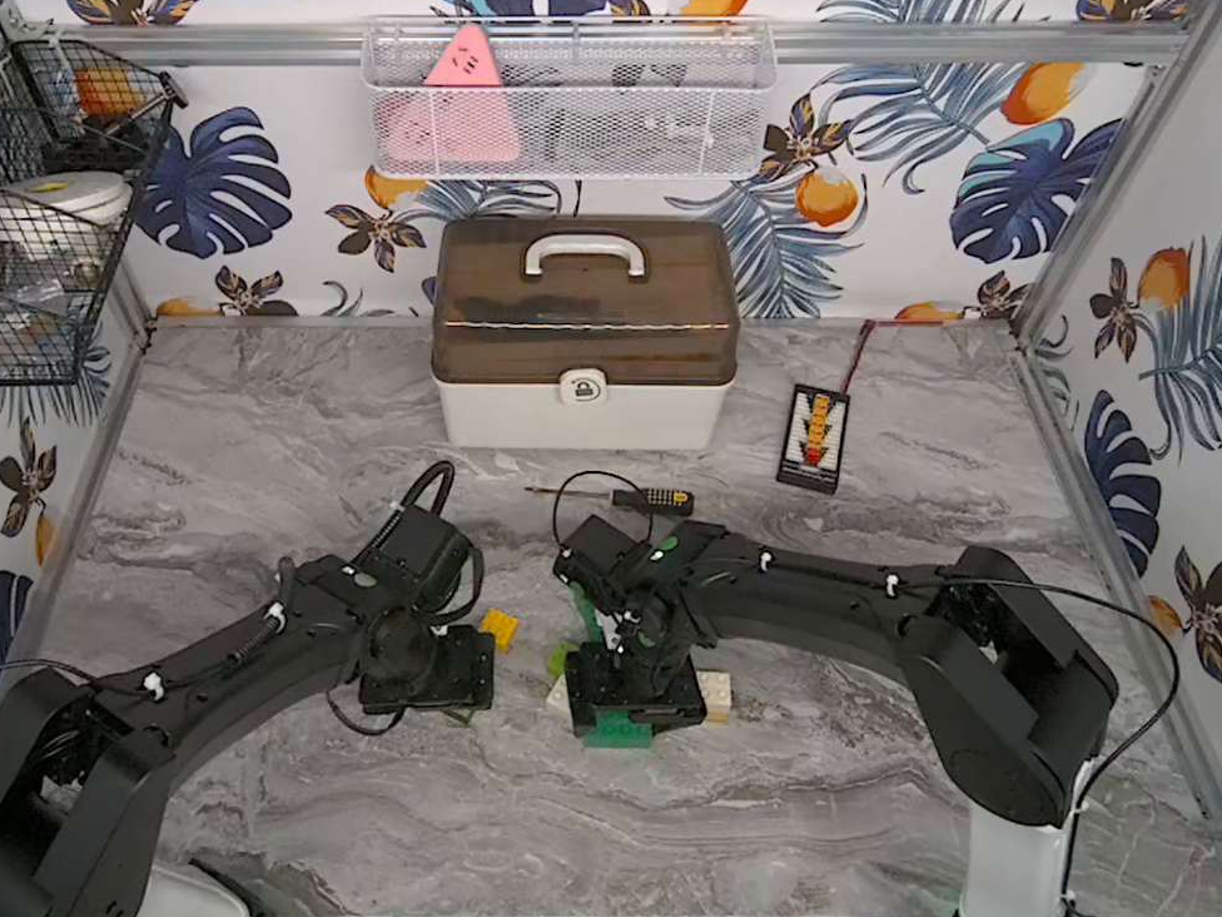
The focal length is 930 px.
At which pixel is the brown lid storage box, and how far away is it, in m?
(552, 333), 0.953 m
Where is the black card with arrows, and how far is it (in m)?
(811, 454), 1.076 m
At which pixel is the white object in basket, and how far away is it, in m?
(51, 206), 0.810 m
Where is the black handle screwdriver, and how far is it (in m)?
(667, 501), 1.025 m
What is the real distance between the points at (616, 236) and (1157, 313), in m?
0.596
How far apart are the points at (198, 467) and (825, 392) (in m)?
0.755
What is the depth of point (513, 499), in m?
1.061
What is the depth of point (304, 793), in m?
0.859
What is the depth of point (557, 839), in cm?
83.7
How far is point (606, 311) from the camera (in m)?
1.031
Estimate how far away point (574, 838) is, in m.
0.836
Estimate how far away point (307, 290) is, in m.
1.246
